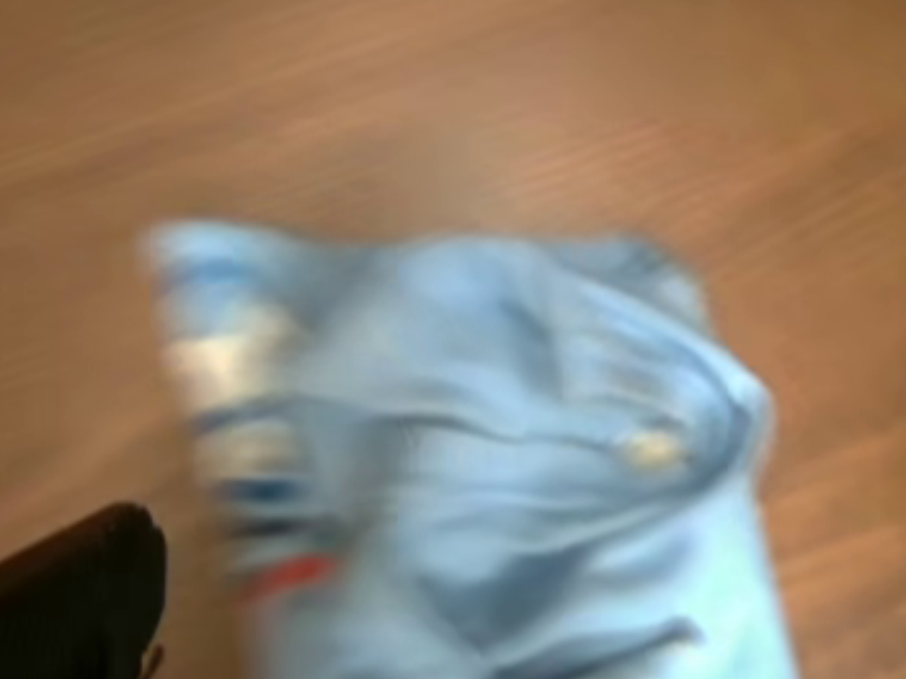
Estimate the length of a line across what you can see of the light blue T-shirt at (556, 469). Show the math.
True size ≈ 19.8 cm
Opposite edges: (200, 469), (752, 469)
Size in the image = 752 − 200 = 552 px
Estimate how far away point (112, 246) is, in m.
0.303
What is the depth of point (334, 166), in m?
0.319
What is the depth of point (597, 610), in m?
0.267
